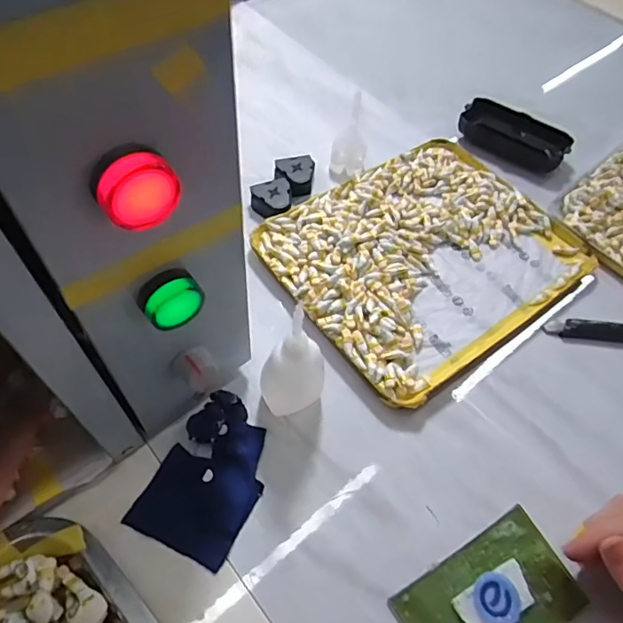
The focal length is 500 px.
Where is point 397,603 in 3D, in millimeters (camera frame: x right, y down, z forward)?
(50, 171, 295)

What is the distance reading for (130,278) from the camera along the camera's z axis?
222mm

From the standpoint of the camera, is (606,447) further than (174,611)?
Yes

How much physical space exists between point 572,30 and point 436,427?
685 mm

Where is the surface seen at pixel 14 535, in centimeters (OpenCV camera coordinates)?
(-16.9, 12.8, 28.7)

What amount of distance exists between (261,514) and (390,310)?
175 millimetres

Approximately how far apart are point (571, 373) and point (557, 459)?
0.075 meters

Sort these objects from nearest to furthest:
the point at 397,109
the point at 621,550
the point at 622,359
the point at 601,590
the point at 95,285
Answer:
the point at 95,285 → the point at 621,550 → the point at 601,590 → the point at 622,359 → the point at 397,109

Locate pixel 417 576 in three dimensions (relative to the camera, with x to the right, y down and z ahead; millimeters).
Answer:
(64, 160, 304)

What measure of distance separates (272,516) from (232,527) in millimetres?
26

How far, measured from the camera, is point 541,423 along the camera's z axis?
36.2 centimetres

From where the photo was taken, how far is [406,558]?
31.0 centimetres

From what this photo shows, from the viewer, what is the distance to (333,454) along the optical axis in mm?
342

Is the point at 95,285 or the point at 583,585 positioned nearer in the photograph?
the point at 95,285

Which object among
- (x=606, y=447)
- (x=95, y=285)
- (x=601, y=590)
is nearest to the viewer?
(x=95, y=285)

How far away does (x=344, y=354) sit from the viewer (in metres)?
0.371

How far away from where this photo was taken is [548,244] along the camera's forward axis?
17.67 inches

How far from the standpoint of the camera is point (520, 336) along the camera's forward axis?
39.7 centimetres

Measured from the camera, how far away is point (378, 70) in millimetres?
598

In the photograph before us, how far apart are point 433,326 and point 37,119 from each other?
1.034ft

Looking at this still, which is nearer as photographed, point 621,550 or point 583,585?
point 621,550

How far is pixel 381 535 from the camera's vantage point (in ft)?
1.038

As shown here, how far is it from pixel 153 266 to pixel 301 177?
10.33 inches
